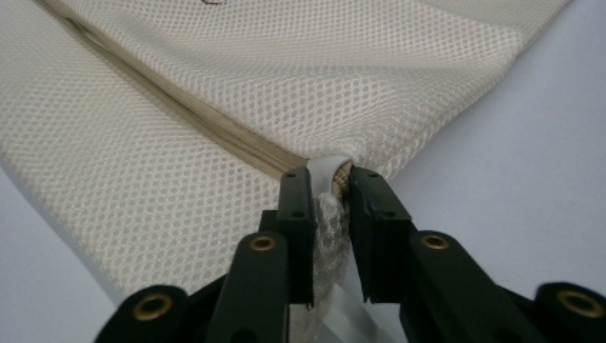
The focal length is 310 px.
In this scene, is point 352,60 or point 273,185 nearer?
point 273,185

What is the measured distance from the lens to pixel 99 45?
7.83 inches

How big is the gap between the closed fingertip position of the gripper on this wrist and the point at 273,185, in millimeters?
30

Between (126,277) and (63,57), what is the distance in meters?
0.163

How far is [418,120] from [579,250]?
0.321ft

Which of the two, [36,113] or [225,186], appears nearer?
[225,186]

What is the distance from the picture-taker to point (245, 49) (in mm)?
204

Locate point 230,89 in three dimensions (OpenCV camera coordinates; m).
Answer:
(-0.037, -0.042, 0.158)

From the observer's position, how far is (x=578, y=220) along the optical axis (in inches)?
5.99

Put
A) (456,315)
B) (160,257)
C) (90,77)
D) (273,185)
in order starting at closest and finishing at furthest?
(456,315) < (160,257) < (273,185) < (90,77)

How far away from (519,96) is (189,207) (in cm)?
21.2

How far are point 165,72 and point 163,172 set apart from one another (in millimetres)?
68

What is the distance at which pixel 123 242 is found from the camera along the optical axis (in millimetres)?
112

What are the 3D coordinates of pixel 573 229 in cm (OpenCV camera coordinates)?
(13.2, 2.8, 15.0)

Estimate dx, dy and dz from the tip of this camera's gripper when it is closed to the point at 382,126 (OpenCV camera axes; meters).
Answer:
(0.025, -0.025, 0.018)

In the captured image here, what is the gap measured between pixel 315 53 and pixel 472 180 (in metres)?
0.121

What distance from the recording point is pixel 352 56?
7.80 inches

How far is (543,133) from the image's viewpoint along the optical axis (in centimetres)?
18.4

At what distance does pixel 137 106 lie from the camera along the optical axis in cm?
17.5

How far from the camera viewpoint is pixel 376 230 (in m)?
0.071

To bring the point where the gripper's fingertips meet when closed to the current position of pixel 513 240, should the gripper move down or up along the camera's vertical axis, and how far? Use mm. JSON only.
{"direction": "down", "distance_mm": 26}

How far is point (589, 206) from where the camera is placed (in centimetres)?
15.7

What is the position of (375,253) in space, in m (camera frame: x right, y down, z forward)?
(0.017, 0.019, 0.072)

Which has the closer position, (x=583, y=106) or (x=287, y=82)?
(x=287, y=82)

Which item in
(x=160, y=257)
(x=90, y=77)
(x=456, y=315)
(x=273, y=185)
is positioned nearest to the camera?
(x=456, y=315)

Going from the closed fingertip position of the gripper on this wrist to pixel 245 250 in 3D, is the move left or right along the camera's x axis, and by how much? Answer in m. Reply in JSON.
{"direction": "left", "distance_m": 0.021}

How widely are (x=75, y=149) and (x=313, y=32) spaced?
157 millimetres
